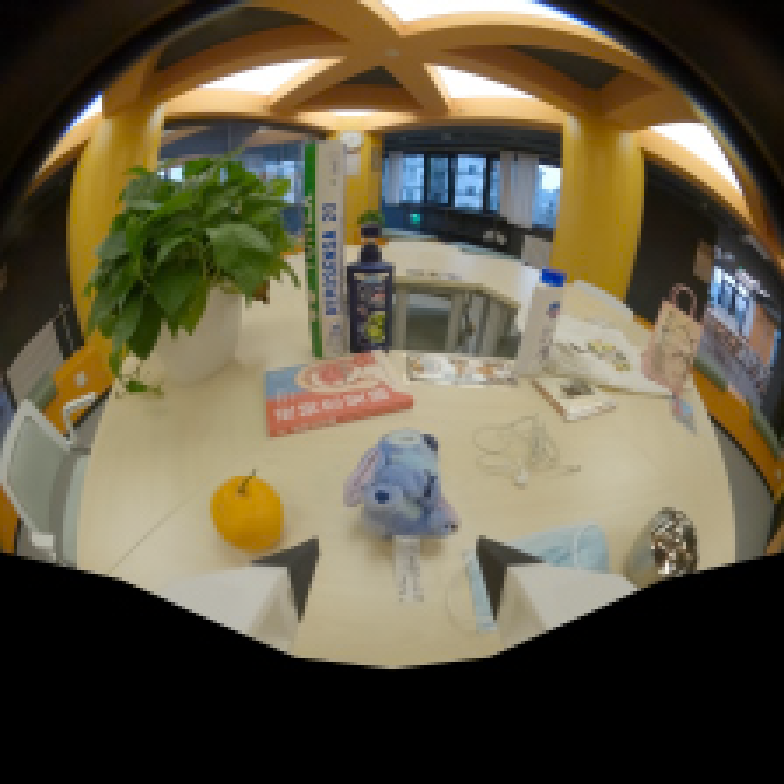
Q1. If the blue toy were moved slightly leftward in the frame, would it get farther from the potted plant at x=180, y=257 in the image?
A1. no

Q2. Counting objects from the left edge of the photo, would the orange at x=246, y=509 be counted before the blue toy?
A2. yes

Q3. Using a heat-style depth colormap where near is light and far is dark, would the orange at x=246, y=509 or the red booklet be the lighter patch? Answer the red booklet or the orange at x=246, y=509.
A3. the orange

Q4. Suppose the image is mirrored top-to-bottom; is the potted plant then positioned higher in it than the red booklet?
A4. no

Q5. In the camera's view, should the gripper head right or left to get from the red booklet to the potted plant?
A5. left

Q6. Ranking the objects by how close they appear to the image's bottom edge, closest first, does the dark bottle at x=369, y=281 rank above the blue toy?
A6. no

